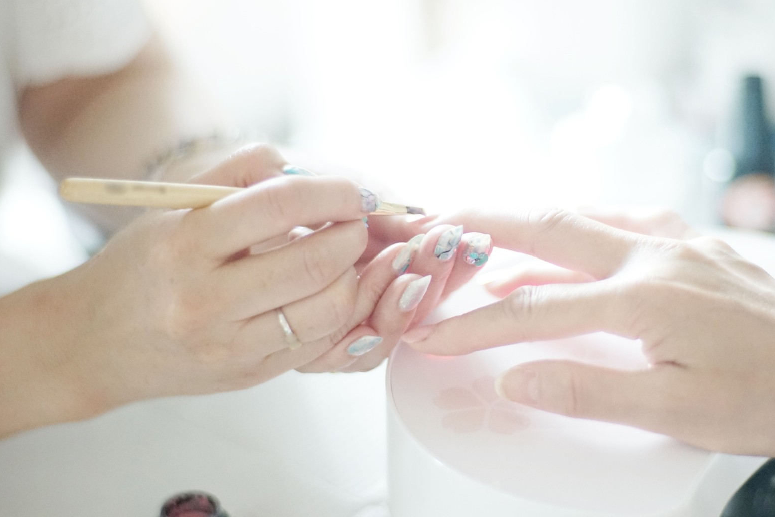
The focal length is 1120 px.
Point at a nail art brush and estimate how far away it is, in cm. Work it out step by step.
Location: (168, 196)
Edge pixels: (58, 187), (423, 210)
Span in pixels = √((423 − 58)² + (210 − 187)²) = 366 px
Actual span ≈ 14.0 cm
Distance from the camera = focal length × actual span ÷ span in pixels = 1120 × 14.0 ÷ 366 = 42.8 cm
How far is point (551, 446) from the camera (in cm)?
46.1
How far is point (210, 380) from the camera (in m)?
0.490
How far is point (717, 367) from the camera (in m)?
0.464
